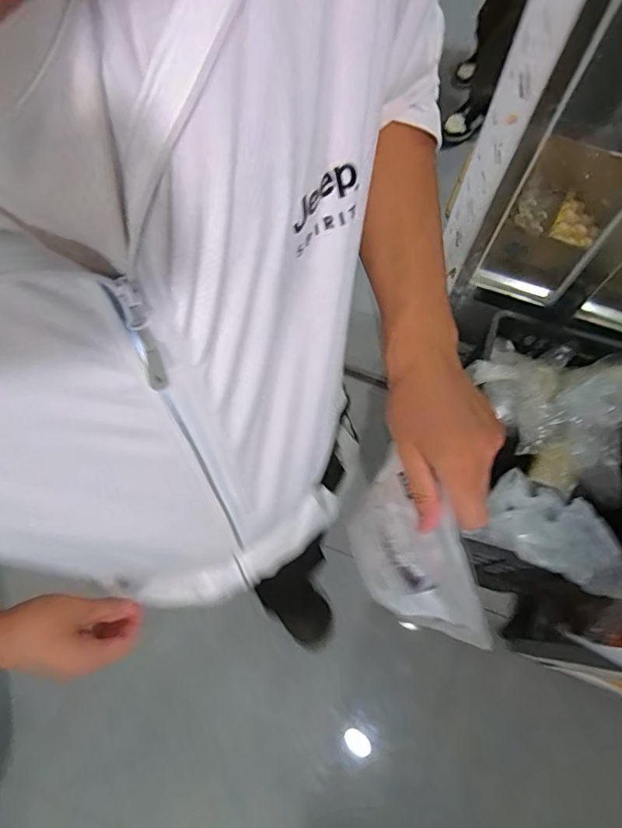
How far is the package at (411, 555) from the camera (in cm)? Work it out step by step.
Opposite edges: (391, 447), (455, 639)
Physical size ≈ 17.9 cm
Size in pixels = √((455 - 391)² + (639 - 447)²) = 202 px
Focal length ≈ 490 px
Depth = focal length · physical size / size in pixels = 490 · 17.9 / 202 = 43.4 cm
